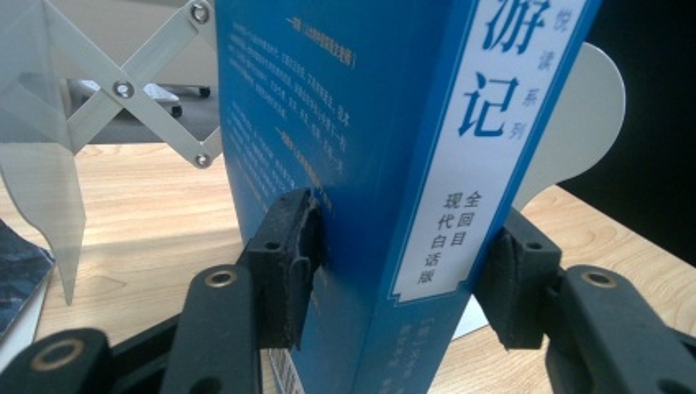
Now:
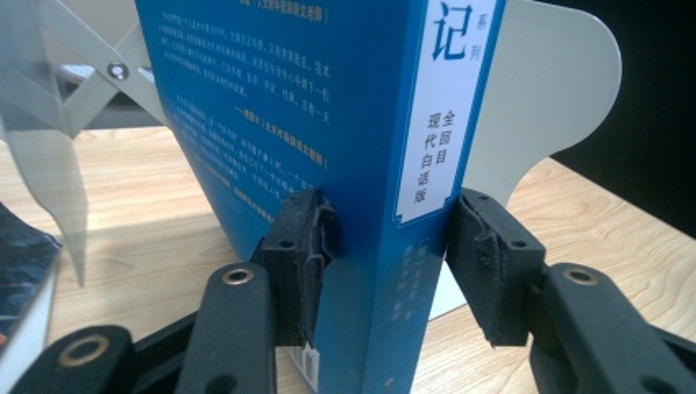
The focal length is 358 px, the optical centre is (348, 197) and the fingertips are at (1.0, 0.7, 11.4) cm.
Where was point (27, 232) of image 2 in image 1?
[20, 245]
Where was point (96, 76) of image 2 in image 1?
[101, 93]
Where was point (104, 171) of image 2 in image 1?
[105, 186]
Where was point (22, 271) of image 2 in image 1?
[12, 286]
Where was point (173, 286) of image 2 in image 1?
[165, 305]
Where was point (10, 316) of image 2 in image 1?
out of view
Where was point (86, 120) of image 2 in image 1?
[90, 135]
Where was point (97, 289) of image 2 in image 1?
[86, 307]
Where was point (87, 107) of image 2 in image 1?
[92, 122]
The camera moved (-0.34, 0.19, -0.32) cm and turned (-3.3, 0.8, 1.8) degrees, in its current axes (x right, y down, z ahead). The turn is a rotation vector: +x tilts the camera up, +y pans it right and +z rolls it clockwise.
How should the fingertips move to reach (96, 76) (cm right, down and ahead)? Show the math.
Same point in image 1: (101, 93)
Lens distortion: small, but the point shifts too little to triangulate reliably
Depth by eye ≈ 18.7 cm
Right of the camera ≈ -13.4 cm
Down from the camera ≈ -6.4 cm
From the fingertips = (right, down, depth) - fingertips = (-13.4, -6.4, 18.7) - (1.0, 0.7, 11.4) = (-14.4, -7.1, 7.3) cm
Is that point where the fingertips would close? no
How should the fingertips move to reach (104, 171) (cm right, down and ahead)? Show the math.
Same point in image 1: (105, 186)
Lens distortion: small
Without the rotation = (105, 186) rotated by (3.3, -0.8, -1.8) degrees = (96, 173)
Parallax in x = 96 - 104 = -8 px, too small to triangulate
Depth by eye ≈ 28.1 cm
Right of the camera ≈ -19.4 cm
Down from the camera ≈ -2.0 cm
From the fingertips = (right, down, depth) - fingertips = (-19.4, -2.0, 28.1) - (1.0, 0.7, 11.4) = (-20.4, -2.7, 16.7) cm
Is that point where the fingertips would close? no
